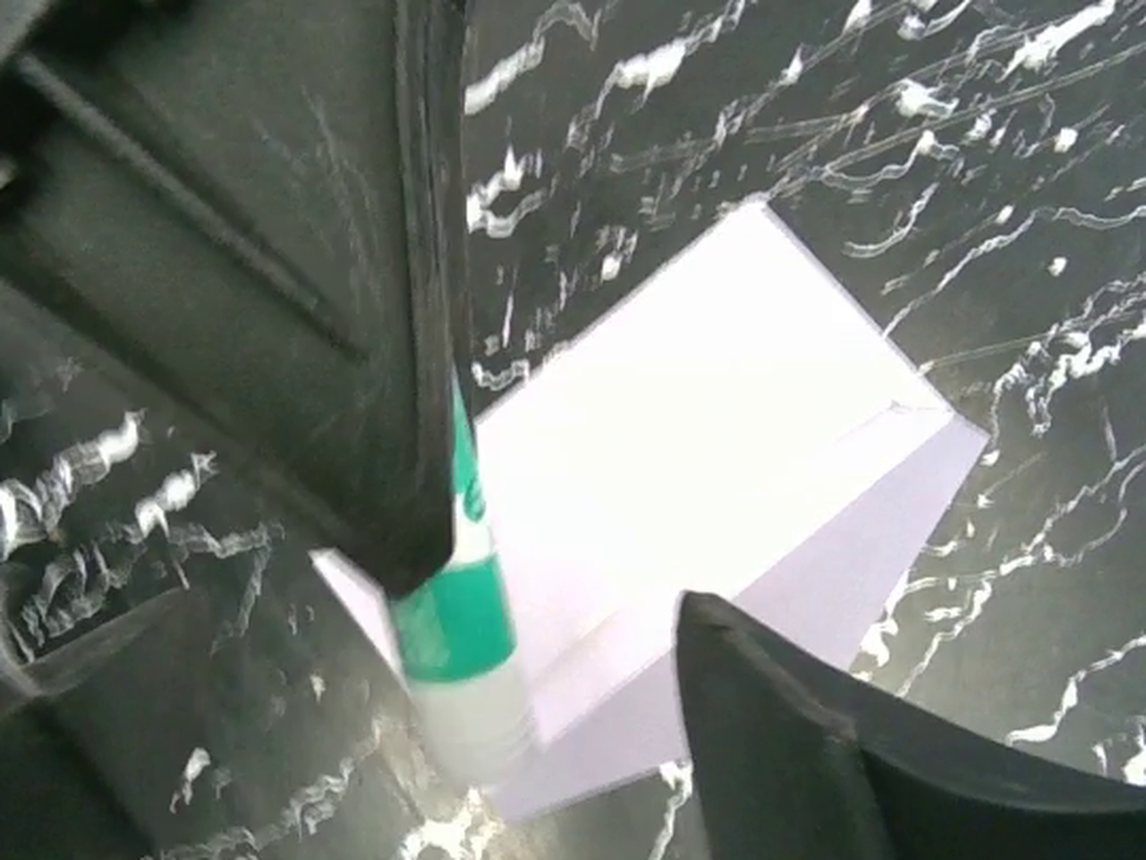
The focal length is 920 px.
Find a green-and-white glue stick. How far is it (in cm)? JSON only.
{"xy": [448, 618], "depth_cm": 13.7}
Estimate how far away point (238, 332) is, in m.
0.116
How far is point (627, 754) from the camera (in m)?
0.335
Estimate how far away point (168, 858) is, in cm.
35.5
